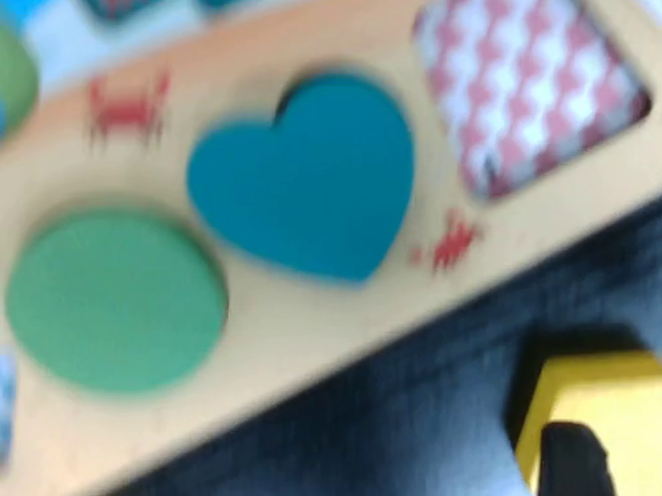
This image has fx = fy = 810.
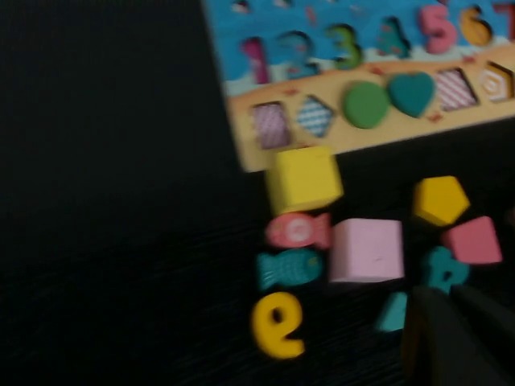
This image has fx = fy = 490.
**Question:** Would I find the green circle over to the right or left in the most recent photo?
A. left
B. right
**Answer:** B

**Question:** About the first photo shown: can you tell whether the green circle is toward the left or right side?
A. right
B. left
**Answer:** B

